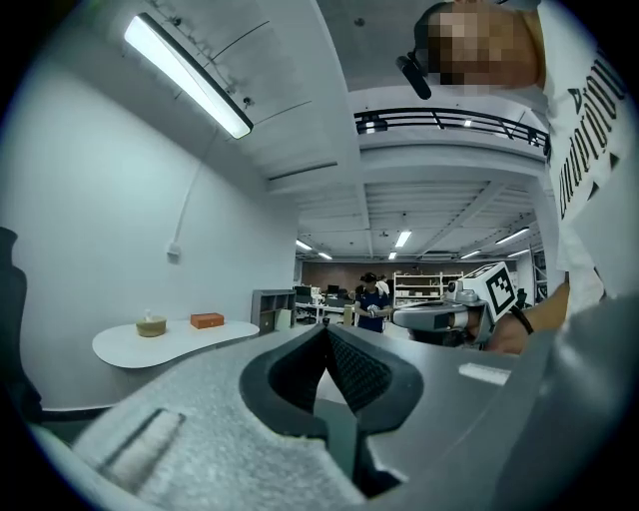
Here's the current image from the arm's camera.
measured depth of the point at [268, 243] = 2.10 m.
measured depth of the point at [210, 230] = 1.25 m.
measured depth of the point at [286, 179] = 1.97 m.
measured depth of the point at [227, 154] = 1.32 m.
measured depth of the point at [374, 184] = 2.04 m.
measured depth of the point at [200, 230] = 1.15 m.
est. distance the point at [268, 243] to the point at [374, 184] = 1.80 m.
